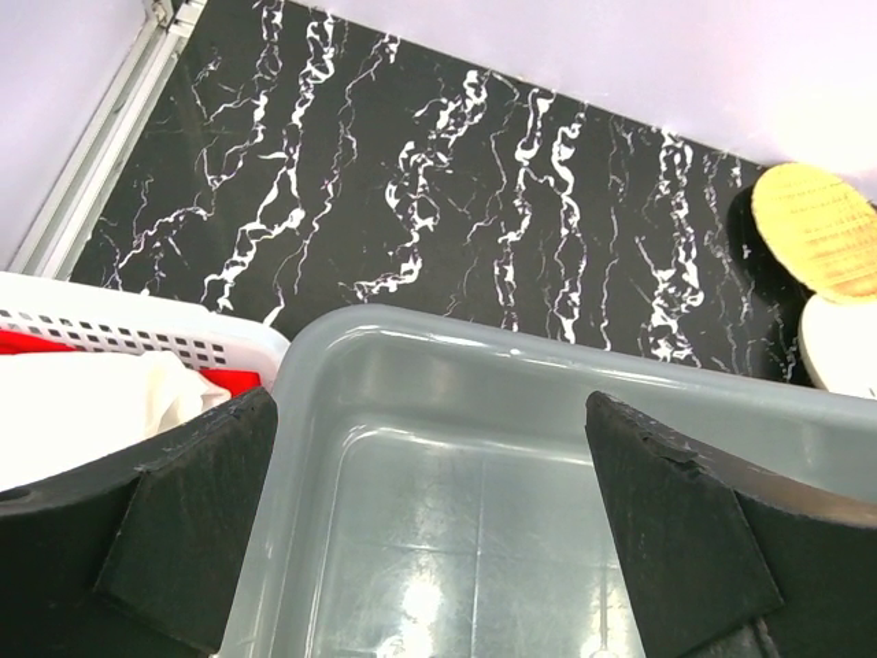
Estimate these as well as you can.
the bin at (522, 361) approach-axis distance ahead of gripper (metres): 0.100
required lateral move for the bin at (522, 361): right
